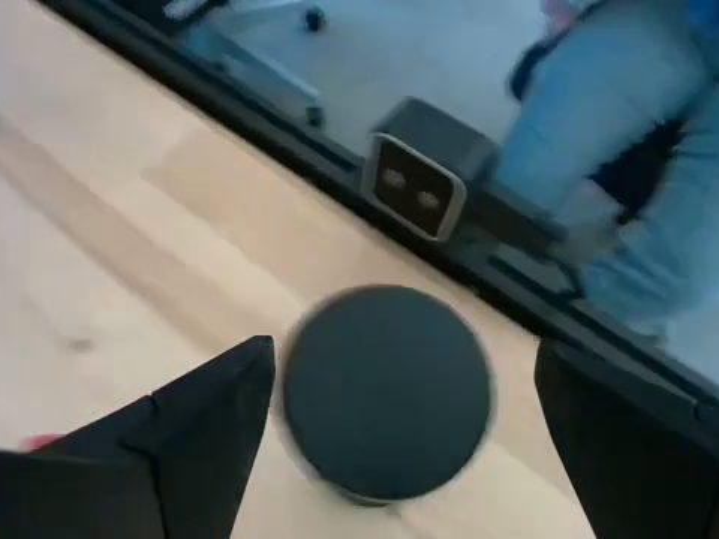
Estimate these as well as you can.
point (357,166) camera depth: 24.9 centimetres
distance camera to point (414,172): 19.4 centimetres
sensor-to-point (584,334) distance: 20.7 centimetres
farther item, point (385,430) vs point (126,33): Point (126,33)
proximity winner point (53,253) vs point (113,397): Point (113,397)
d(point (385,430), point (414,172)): 12.1 centimetres
